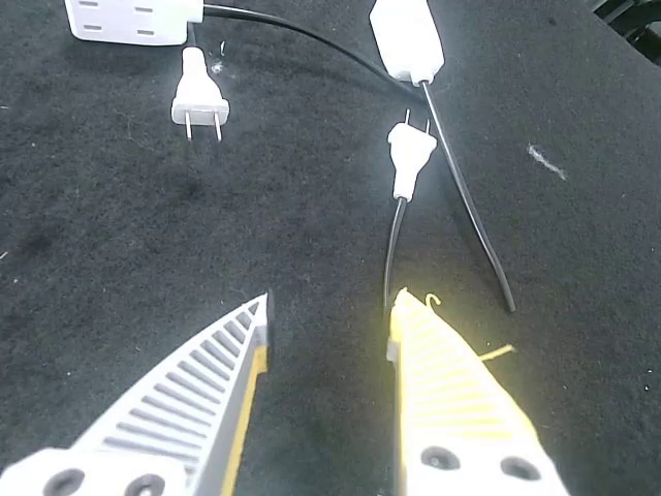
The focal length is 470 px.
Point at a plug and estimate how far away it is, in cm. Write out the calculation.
Location: (198, 103)
Edge pixels: (177, 90), (226, 100)
Span in the image = sqrt((226 - 177)^2 + (100 - 90)^2) = 50 px
Real span: about 2.1 cm
Distance from the camera = focal length * real span / span in the image = 470 * 2.1 / 50 = 19.7 cm
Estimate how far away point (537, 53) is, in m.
0.32
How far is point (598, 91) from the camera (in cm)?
32.3
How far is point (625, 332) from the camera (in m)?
0.24
